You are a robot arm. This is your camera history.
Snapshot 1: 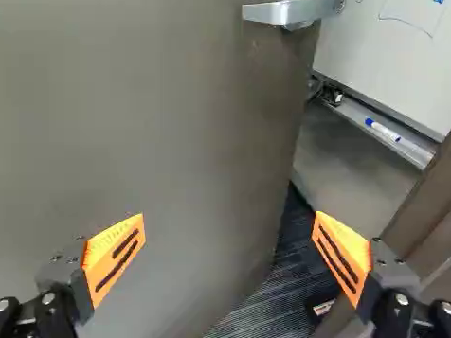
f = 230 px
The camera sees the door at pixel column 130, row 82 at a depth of 25.4 centimetres.
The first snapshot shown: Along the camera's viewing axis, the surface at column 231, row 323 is 89.5 centimetres out.
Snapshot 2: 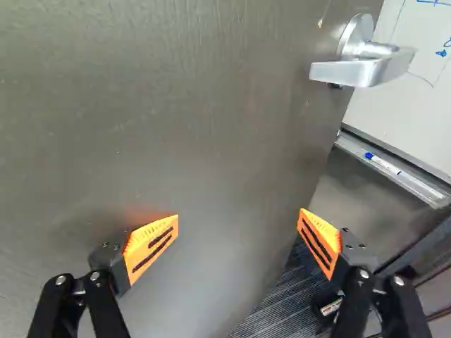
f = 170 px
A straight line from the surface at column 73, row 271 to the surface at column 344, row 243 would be 20.2 centimetres long.
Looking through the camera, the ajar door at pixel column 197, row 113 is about 12.5 centimetres away.
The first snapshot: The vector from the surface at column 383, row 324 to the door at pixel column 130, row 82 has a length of 28.7 centimetres.
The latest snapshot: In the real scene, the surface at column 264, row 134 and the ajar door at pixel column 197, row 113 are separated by 8.9 centimetres, point to point.
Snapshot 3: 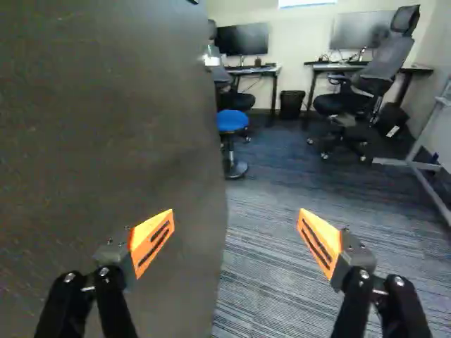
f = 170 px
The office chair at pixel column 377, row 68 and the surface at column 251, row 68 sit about 158.7 centimetres from each other.
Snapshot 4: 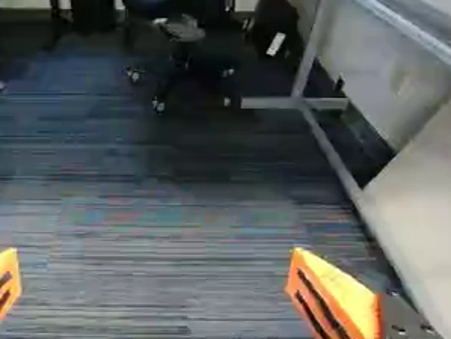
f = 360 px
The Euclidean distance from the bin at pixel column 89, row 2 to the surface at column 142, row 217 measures 193.0 centimetres.
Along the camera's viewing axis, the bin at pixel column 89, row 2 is 246.4 centimetres out.
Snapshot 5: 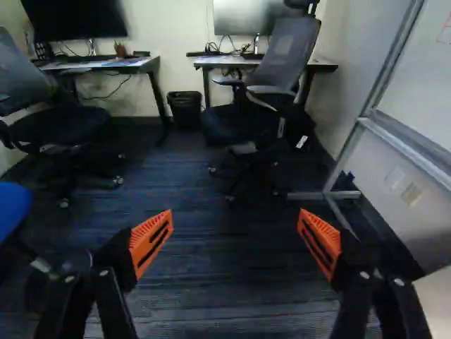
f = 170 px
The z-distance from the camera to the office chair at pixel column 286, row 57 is 90.6 centimetres.
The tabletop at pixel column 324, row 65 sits 141.2 centimetres from the camera.
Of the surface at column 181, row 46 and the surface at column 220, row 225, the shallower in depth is the surface at column 220, row 225.
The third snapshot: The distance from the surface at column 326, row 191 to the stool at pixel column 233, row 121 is 98.6 centimetres.
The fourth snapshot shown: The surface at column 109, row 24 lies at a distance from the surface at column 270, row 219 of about 208.5 centimetres.
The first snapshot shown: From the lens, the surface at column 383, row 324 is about 9.5 centimetres away.
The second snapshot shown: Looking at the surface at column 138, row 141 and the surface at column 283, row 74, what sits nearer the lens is the surface at column 138, row 141.
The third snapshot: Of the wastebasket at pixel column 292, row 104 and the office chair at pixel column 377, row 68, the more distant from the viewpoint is the wastebasket.
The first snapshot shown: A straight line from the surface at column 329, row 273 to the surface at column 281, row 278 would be 22.4 centimetres long.
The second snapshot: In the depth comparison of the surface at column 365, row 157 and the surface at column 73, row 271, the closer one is the surface at column 73, row 271.
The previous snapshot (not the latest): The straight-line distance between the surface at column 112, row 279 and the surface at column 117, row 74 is 143.8 centimetres.
